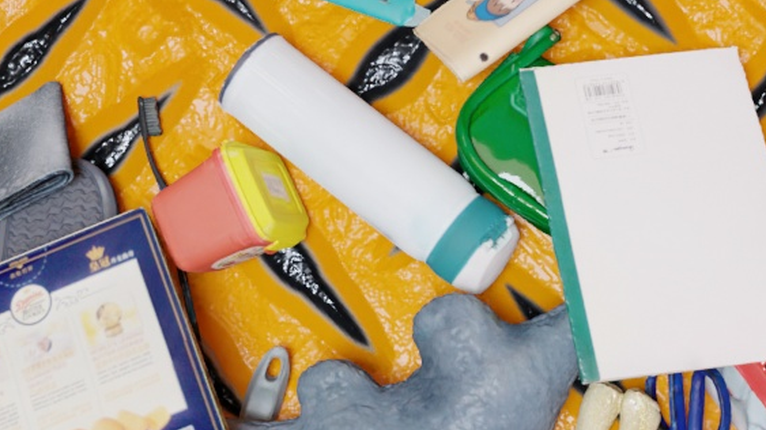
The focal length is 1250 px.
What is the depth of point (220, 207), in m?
0.819
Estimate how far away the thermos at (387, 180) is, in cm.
85.4
